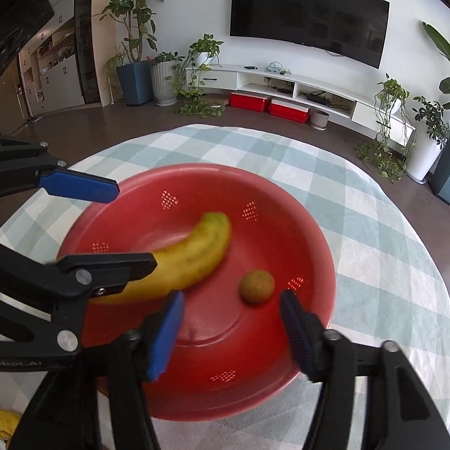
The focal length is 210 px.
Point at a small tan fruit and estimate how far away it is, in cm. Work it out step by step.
Location: (258, 285)
Opposite edges: (242, 297), (272, 277)
Size in the image = sqrt((272 - 242)**2 + (297 - 277)**2) = 36 px
True size ~ 2.8 cm
Depth = focal length * true size / size in the image = 210 * 2.8 / 36 = 16.3 cm
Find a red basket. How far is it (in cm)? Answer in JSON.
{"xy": [231, 360], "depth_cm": 12.5}
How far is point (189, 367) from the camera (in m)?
0.120
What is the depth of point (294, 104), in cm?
152.9
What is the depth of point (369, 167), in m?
1.266
